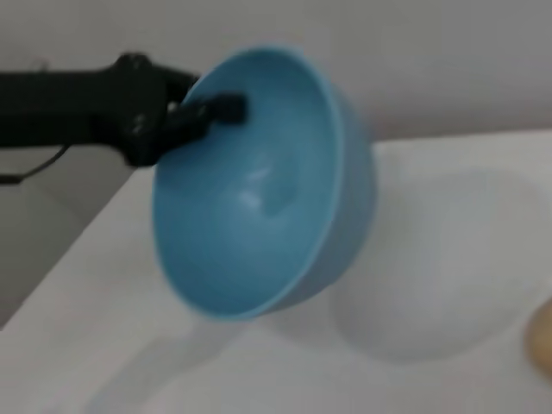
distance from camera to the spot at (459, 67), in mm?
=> 416 mm
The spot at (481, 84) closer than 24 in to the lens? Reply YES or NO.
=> YES
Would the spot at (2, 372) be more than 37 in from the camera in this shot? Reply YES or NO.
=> NO
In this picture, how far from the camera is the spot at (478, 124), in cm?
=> 45.5 cm
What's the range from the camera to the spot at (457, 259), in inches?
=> 14.7 in
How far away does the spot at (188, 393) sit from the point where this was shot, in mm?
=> 424 mm
